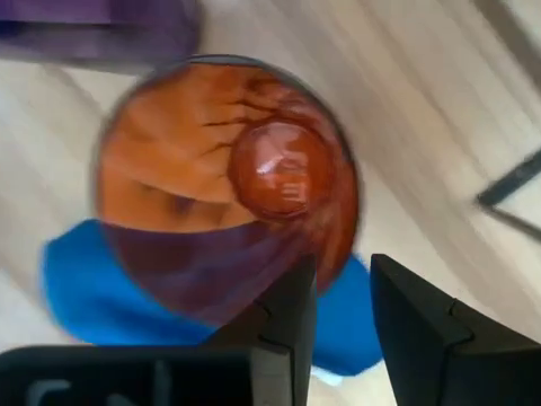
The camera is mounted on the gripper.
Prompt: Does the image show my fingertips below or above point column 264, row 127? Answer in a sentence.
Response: In the image, the fingertips are below point column 264, row 127.

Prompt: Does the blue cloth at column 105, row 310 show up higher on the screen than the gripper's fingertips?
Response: No.

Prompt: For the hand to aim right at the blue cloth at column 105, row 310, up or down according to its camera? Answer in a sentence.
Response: For the jaws to point directly at the blue cloth, the camera frame direction is down.

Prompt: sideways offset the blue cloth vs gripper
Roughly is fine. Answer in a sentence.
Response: The arm's lateral step to align the jaws with the blue cloth is 13 centimetres to the left.

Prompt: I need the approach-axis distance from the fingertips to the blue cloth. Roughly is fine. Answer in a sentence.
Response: Along the gripper's pointing direction, the blue cloth lies ahead of the fingertips by 8 centimetres.

